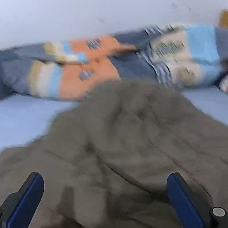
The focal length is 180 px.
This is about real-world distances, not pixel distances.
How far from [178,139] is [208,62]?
509 millimetres

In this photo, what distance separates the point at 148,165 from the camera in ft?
0.54

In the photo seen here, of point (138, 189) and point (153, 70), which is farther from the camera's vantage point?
point (153, 70)

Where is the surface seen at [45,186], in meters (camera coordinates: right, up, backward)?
(-0.068, -0.072, -0.160)

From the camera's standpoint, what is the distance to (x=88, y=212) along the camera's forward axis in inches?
5.43

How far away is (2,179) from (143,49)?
0.60 m

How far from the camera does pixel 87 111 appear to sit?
0.731 feet

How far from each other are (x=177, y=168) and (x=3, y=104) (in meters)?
0.50

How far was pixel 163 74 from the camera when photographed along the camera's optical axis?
0.54m

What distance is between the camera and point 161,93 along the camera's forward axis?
0.747 feet

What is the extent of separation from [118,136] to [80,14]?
2.795 feet

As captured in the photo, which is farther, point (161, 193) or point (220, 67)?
point (220, 67)

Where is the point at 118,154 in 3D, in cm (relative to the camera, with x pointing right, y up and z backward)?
(0.5, -4.0, -17.3)

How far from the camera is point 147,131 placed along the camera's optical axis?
0.20 m

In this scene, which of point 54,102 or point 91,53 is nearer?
point 54,102

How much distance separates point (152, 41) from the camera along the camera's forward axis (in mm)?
635

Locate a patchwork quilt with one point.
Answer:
(48, 70)

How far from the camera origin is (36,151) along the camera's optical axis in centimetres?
20.6
